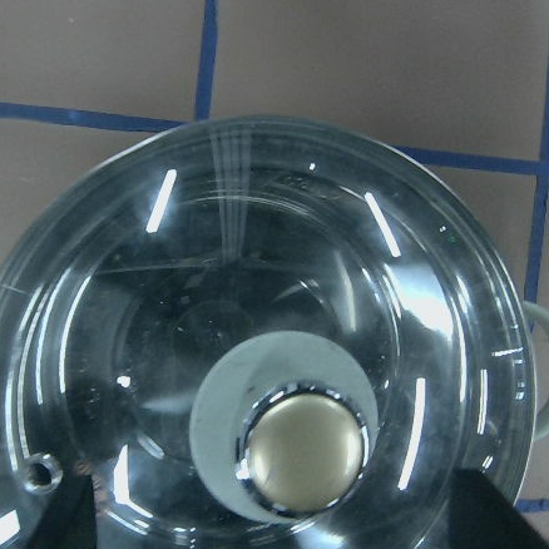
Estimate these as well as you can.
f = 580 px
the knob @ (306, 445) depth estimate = 0.19 m
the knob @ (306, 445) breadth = 0.04 m
